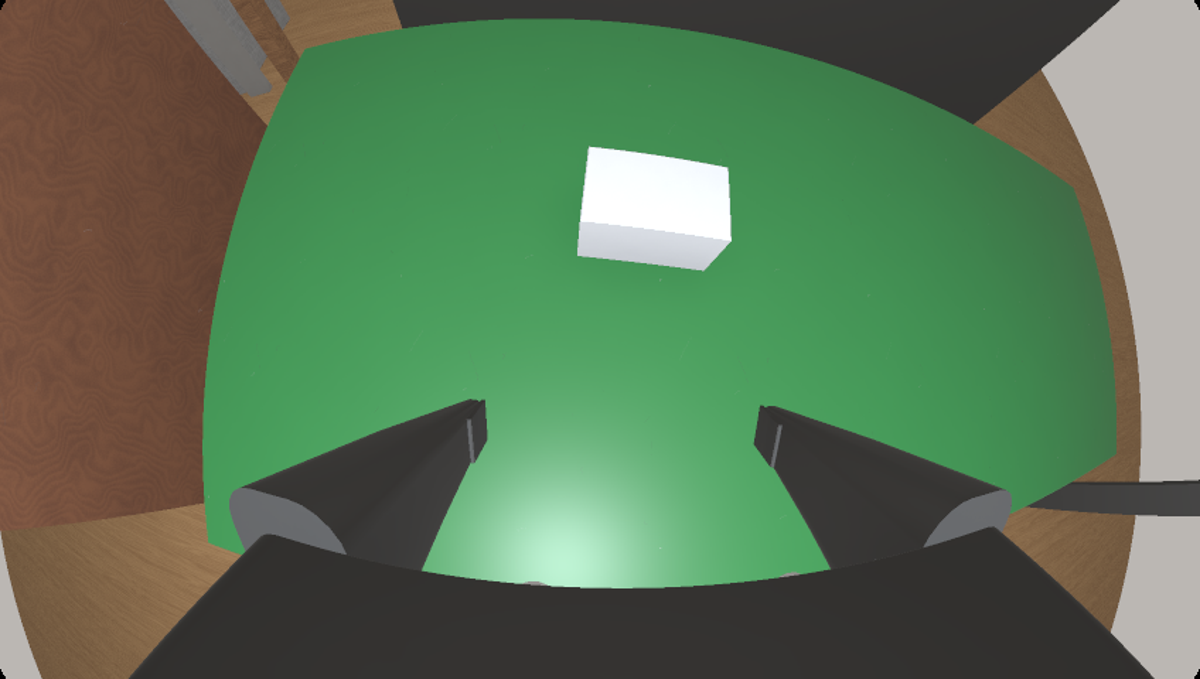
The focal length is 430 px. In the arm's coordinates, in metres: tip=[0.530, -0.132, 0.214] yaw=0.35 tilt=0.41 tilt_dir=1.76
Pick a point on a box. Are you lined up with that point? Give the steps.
Box: at (654, 210)
Spot straight below the gripper: (596, 421)
Offset right in the picture ~ 0.026 m
Offset up in the picture ~ 0.120 m
Picture right, in the arm's axes = (cos(yaw), sin(yaw)) = (cos(0.35), sin(0.35)) = (0.939, 0.343)
Picture up, in the arm's axes = (-sin(yaw), cos(yaw)) = (-0.343, 0.939)
Move = offset right * picture right + offset up * picture up = 0.026 * (0.939, 0.343) + 0.120 * (-0.343, 0.939) = (-0.017, 0.122) m
Goal = tip + move = (0.530, -0.132) + (-0.017, 0.122) = (0.513, -0.010) m
Distance to move = sqrt((-0.017)**2 + 0.122**2) = 0.123 m
Lined up (within 0.02 m)? 0.123 >= 0.02, so no
